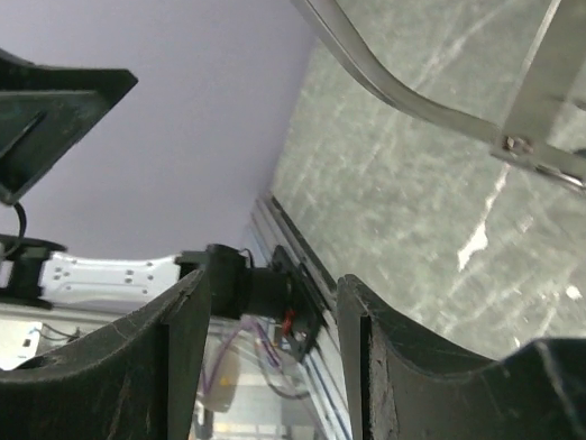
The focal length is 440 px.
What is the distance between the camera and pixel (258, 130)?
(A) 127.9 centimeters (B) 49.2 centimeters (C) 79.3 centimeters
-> C
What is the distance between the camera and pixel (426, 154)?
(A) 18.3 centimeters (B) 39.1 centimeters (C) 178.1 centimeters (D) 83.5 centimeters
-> B
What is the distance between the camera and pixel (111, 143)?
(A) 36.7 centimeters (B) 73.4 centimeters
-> B
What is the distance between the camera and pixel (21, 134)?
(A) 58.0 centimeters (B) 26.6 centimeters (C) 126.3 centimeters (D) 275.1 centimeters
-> B
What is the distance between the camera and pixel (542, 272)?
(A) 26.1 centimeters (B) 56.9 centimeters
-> A
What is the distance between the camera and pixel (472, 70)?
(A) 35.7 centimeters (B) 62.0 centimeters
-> A
